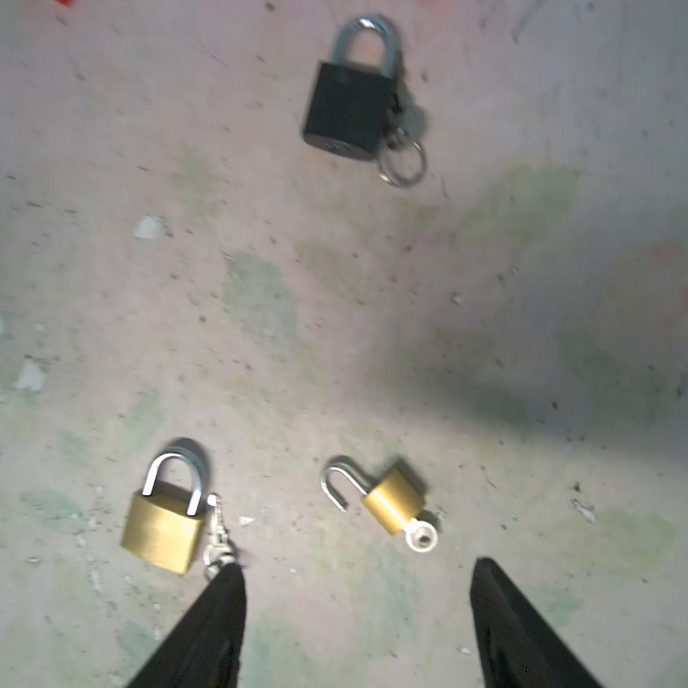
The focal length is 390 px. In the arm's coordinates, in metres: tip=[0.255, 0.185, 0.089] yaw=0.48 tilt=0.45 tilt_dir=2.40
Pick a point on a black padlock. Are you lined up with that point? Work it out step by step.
Black padlock: pixel (353, 101)
Where the gripper would land: (377, 478)
Gap right in the picture ≈ -0.009 m
Gap up in the picture ≈ 0.145 m
Picture right, in the arm's axes = (cos(yaw), sin(yaw)) = (cos(0.48), sin(0.48)) = (0.887, 0.462)
Picture up, in the arm's axes = (-sin(yaw), cos(yaw)) = (-0.462, 0.887)
Move = gap right × picture right + gap up × picture up = -0.009 × (0.887, 0.462) + 0.145 × (-0.462, 0.887) = (-0.075, 0.124) m
Goal = tip + move = (0.255, 0.185) + (-0.075, 0.124) = (0.180, 0.309) m
Distance to move = √((-0.075)² + 0.124²) = 0.145 m
Lined up (within 0.02 m)? 0.145 ≥ 0.02, so no
